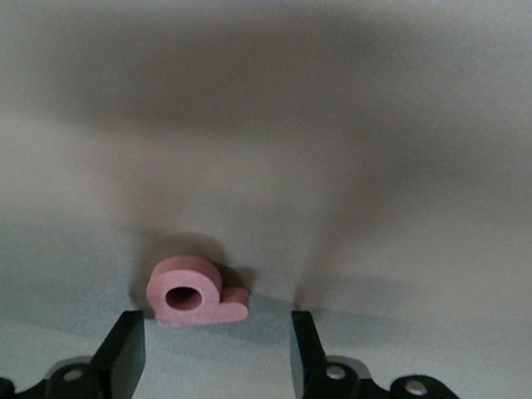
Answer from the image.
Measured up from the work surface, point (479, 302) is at 0.0 cm.
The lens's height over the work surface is 11.8 cm.
